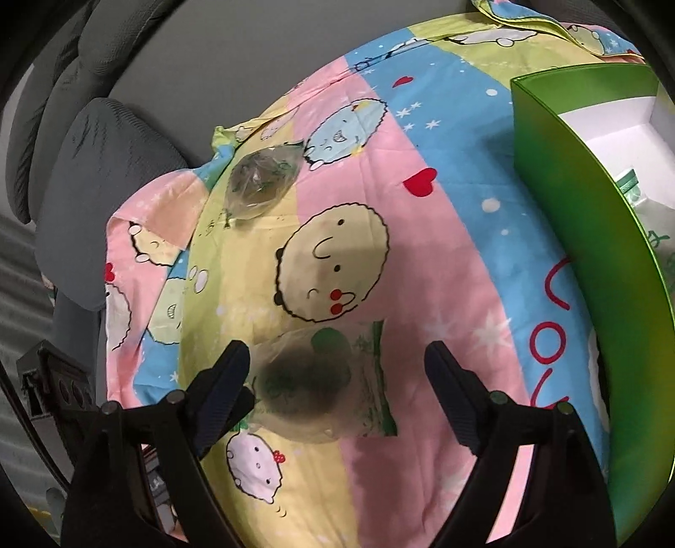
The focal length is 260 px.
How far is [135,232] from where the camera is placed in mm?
331

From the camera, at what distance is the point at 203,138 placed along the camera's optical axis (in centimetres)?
42.1

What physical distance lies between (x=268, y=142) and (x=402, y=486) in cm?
43.9

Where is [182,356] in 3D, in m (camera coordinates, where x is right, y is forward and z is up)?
(-0.215, 0.295, -0.110)

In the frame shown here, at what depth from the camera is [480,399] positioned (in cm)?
7.0

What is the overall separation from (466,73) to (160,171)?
0.473 m

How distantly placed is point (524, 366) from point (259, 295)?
8.67 inches

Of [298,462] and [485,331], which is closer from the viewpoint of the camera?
[485,331]

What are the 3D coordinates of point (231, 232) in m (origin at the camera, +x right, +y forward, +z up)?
(-0.136, 0.305, 0.055)

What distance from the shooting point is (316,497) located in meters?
0.140

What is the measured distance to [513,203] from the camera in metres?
0.133

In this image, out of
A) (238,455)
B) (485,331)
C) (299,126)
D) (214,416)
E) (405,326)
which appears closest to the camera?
(214,416)

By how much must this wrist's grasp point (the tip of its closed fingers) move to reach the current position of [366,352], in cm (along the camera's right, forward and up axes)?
(1.6, 2.9, -1.1)

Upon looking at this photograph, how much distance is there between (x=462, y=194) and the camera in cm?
15.5

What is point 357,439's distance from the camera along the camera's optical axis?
0.468ft

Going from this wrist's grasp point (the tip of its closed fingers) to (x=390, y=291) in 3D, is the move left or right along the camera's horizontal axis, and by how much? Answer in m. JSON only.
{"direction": "right", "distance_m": 0.032}

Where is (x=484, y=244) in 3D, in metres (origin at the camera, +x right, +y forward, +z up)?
(0.087, 0.137, 0.019)

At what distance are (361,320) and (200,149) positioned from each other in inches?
19.59

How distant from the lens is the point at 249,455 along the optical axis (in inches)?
7.15

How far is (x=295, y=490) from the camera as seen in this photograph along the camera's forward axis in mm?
149

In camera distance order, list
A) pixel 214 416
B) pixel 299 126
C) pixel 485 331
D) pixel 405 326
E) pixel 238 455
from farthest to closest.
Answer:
pixel 299 126
pixel 238 455
pixel 405 326
pixel 485 331
pixel 214 416

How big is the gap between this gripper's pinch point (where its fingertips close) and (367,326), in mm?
40

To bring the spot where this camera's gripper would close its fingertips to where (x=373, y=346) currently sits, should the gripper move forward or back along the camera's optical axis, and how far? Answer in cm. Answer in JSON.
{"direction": "forward", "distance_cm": 2.9}

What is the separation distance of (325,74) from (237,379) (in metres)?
0.438

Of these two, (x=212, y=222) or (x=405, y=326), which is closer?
(x=405, y=326)

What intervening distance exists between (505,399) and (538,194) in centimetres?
12.2

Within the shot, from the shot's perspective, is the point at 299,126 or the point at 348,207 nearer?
the point at 348,207
